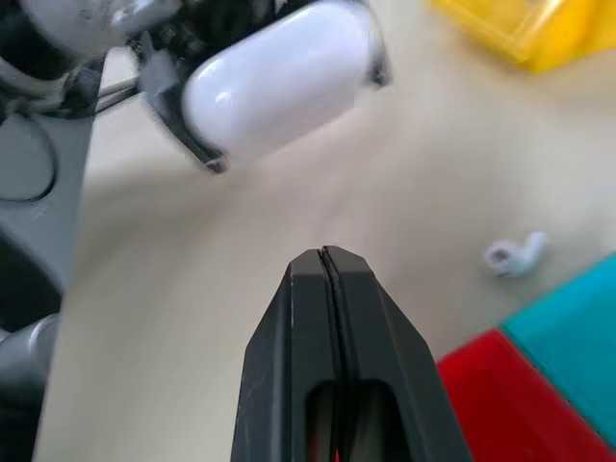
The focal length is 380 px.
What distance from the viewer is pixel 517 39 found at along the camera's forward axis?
21.1cm

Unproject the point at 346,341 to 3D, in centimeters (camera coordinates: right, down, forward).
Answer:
(0.7, 1.8, 6.1)

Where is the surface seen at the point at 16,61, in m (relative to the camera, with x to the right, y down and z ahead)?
(-0.162, -0.096, 0.213)

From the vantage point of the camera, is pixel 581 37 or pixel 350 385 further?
pixel 581 37

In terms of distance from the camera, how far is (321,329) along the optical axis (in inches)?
2.48

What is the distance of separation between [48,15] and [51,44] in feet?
0.057

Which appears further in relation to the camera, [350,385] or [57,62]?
[57,62]

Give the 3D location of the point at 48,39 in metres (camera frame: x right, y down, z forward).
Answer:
(-0.138, -0.103, 0.203)

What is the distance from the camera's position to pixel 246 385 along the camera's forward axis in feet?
0.206

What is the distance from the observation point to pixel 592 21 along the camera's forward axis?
0.210 m

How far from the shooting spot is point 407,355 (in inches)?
2.47

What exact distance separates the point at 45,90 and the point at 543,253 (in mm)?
296

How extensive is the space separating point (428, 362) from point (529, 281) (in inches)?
4.63

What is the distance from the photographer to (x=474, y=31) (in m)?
0.236

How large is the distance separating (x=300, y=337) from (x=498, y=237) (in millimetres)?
144

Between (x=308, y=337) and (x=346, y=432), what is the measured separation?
0.017 m

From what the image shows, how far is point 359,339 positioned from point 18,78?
0.261 m

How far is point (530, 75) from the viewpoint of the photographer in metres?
0.235

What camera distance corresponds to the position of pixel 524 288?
155 mm

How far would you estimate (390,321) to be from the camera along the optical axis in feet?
0.221
